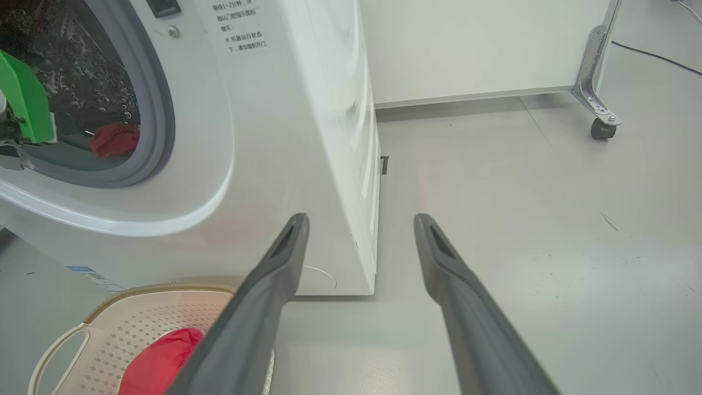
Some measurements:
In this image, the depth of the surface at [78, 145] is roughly 33.7cm.
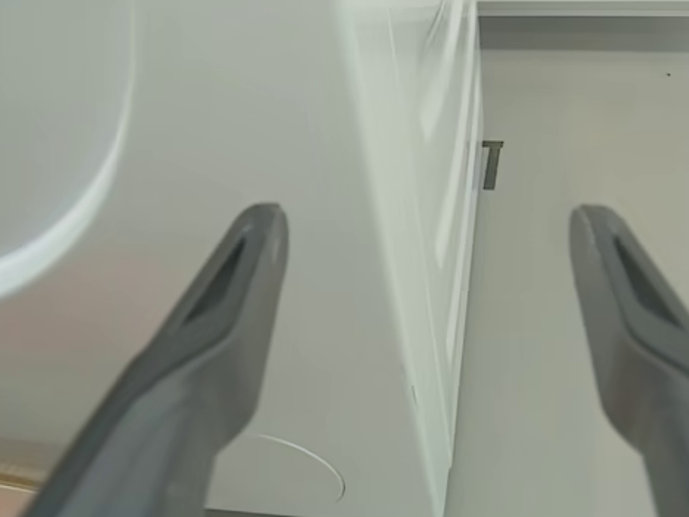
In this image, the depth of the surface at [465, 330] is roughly 57.3cm.
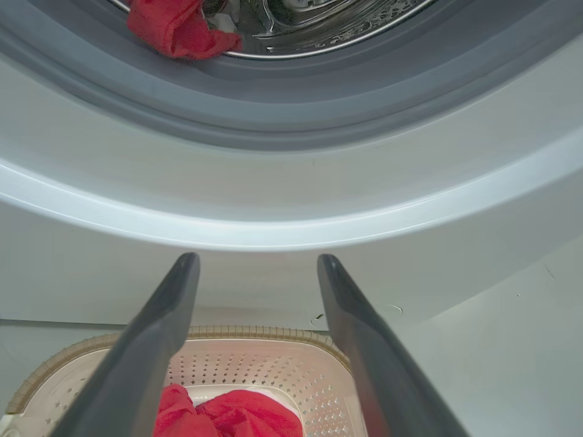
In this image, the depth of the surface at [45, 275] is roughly 20.7cm.
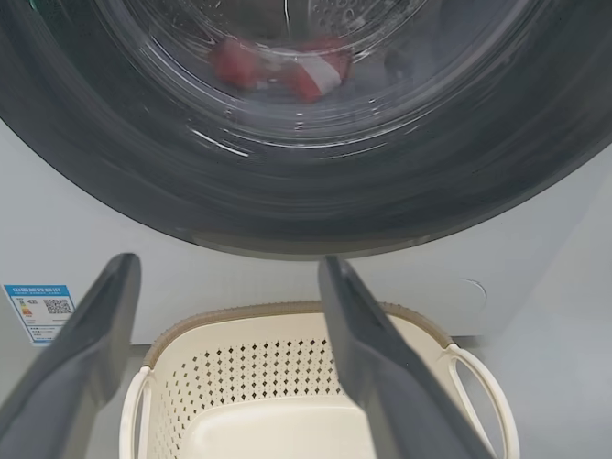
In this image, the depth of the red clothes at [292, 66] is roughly 35.9cm.
